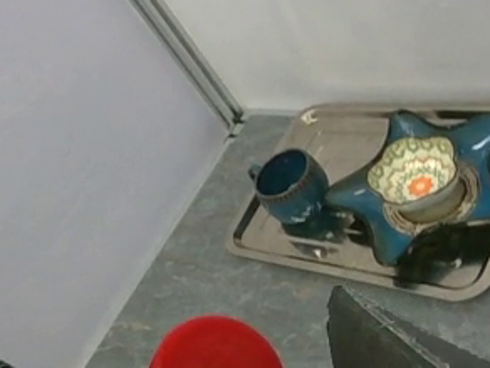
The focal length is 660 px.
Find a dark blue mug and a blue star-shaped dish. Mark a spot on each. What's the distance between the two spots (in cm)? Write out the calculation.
Dark blue mug: at (291, 184), depth: about 82.7 cm
Blue star-shaped dish: at (477, 140), depth: about 69.5 cm
Offset across the image: about 17.7 cm
Depth offset = 82.7 - 69.5 = 13.2 cm
Total distance = sqrt(offset across the image^2 + depth offset^2) = sqrt(17.7^2 + 13.2^2) = 22.1 cm
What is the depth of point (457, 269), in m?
0.66
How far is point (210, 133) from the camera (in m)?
1.09
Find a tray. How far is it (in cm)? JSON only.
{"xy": [455, 262], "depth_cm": 66.6}
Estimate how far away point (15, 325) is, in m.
0.90
